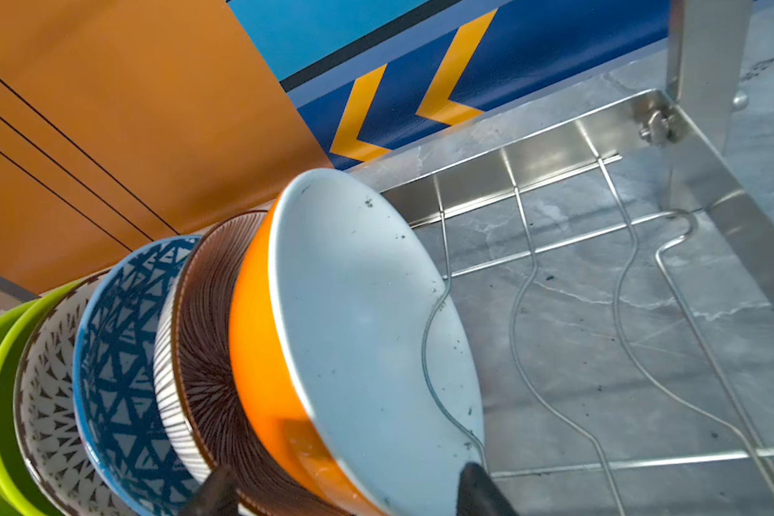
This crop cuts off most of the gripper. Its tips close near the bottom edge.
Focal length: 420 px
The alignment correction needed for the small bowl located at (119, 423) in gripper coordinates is 3.1 inches left and 1.0 inches down.
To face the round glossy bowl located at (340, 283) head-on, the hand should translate 0.1 inches left and 0.2 inches up.
